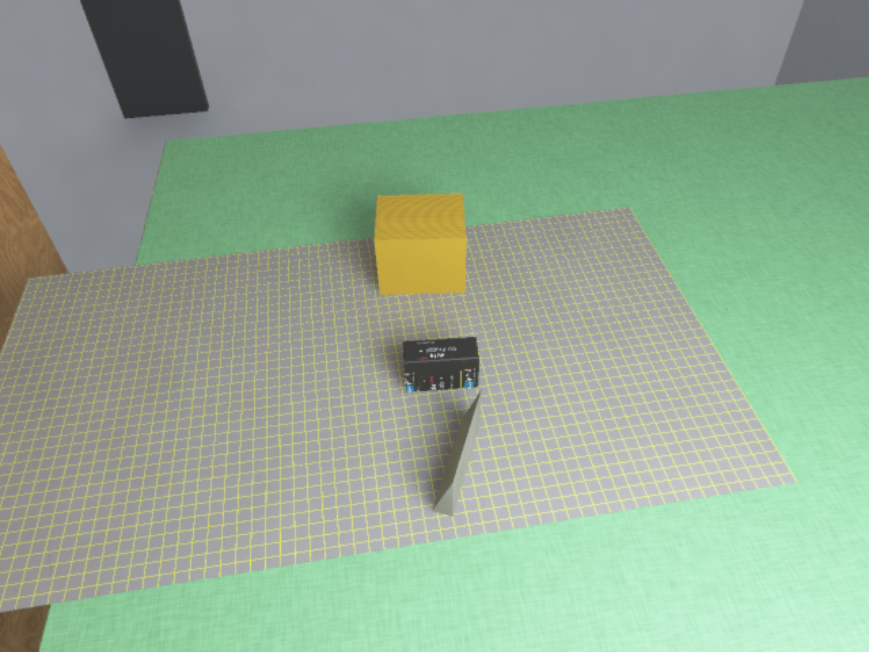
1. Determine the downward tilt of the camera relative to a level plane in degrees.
46
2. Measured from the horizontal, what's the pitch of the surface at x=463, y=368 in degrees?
90
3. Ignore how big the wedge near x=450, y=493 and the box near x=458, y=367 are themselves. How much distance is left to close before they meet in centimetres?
3
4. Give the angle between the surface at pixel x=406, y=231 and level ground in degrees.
0
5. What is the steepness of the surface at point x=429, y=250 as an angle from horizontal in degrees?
90
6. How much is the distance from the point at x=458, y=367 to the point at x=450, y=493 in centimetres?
12
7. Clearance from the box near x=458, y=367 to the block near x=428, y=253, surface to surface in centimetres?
10
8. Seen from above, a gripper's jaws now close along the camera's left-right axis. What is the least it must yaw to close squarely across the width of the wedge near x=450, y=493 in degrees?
17
